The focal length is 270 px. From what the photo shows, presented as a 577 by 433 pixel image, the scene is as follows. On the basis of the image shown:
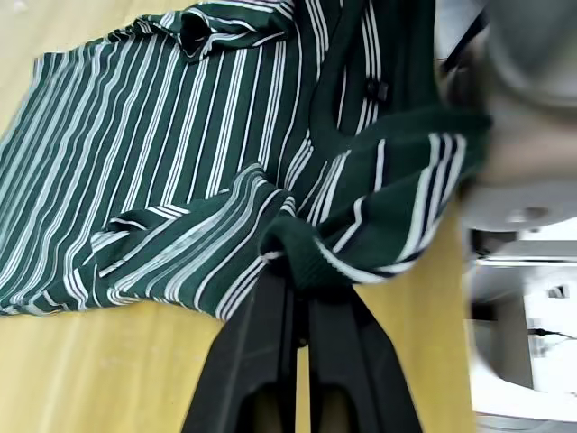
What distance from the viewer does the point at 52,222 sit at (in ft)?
0.773

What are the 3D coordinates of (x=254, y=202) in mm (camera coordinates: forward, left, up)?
(156, 22, 18)

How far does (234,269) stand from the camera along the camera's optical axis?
0.473 ft

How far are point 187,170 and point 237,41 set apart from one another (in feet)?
0.437

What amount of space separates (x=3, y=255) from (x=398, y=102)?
347mm

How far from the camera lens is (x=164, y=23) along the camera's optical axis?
0.282 m

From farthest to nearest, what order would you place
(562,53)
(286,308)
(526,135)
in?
1. (526,135)
2. (562,53)
3. (286,308)

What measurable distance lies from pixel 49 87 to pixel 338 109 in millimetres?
364

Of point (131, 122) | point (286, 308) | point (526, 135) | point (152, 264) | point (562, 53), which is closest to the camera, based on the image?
point (286, 308)

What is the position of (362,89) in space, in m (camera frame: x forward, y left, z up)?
(0.189, -0.049, 0.100)

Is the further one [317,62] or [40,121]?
[40,121]

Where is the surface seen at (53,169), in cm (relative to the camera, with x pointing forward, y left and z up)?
(26.5, 23.3, 6.4)

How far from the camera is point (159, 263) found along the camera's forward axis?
7.19 inches

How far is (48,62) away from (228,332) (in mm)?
482

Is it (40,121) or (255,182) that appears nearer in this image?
(255,182)

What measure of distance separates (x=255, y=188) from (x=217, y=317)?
0.246 feet

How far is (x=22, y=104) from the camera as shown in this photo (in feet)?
1.085

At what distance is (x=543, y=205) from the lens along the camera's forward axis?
0.151 metres

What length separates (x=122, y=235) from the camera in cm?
19.8

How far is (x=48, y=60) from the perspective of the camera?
350 millimetres

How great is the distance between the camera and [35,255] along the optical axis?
225mm

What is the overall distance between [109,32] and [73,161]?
7.81 inches

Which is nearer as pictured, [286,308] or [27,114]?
[286,308]
